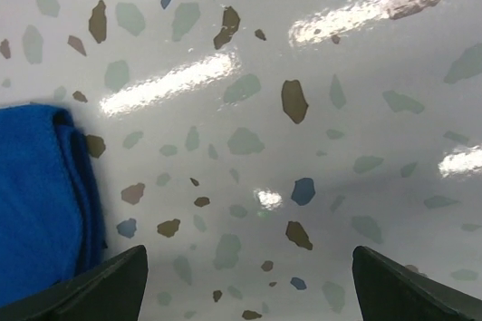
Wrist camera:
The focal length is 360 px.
* **axial distance tip to the blue towel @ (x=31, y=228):** 69 millimetres
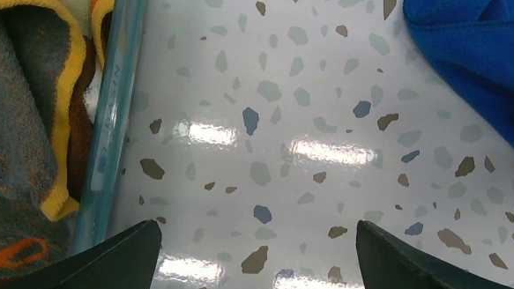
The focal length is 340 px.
* **axial distance tip to the blue cloth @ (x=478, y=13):** 165 millimetres
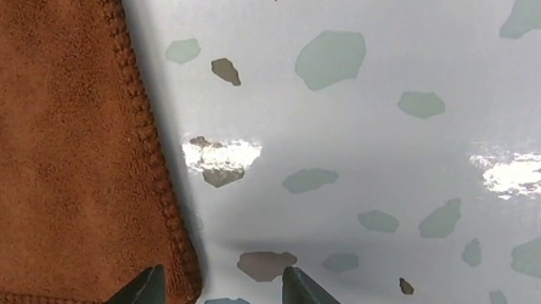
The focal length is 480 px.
* **axial distance tip to the brown cloth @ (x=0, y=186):** 44 millimetres
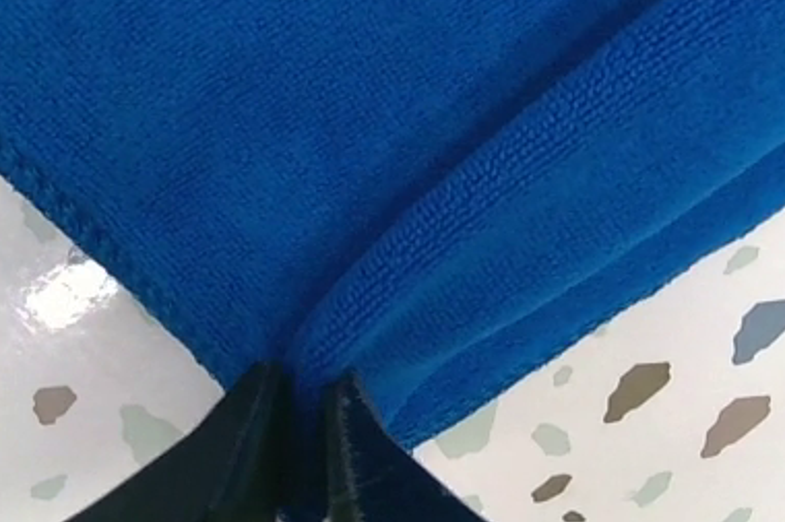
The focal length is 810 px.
* **axial distance tip to the blue towel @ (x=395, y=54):** 33 millimetres
